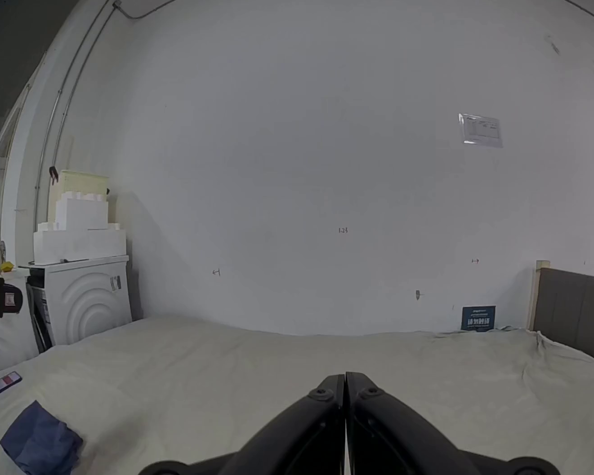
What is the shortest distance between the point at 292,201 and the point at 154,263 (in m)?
0.93

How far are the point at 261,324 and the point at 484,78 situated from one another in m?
1.73

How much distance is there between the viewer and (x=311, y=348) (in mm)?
922

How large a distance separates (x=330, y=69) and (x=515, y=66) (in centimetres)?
106.7

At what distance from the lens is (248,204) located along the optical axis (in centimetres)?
124.2

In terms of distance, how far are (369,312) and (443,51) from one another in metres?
1.43

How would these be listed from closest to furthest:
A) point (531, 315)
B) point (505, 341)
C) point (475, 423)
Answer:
point (475, 423), point (505, 341), point (531, 315)

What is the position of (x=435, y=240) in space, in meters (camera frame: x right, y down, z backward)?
(0.603, 0.004, -1.003)

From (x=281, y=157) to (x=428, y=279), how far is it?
885mm

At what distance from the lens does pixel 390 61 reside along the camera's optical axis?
1.07 metres

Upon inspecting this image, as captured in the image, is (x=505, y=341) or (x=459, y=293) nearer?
(x=505, y=341)

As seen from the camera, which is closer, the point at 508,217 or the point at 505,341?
the point at 505,341

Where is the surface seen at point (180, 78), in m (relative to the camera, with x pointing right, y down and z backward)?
(-0.821, -1.058, -1.422)

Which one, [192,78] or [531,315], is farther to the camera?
[192,78]

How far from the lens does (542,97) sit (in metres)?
0.82

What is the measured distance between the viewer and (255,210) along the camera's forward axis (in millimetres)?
1232

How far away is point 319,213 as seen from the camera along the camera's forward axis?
114.6 cm

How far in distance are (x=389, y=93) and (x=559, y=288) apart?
3.816 feet

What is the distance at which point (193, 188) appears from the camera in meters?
1.34

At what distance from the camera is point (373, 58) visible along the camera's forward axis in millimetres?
1091

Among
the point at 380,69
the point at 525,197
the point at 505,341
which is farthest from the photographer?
the point at 380,69

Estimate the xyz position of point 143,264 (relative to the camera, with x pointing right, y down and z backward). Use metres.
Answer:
(-0.977, 0.140, -1.445)

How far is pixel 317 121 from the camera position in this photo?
3.804 ft
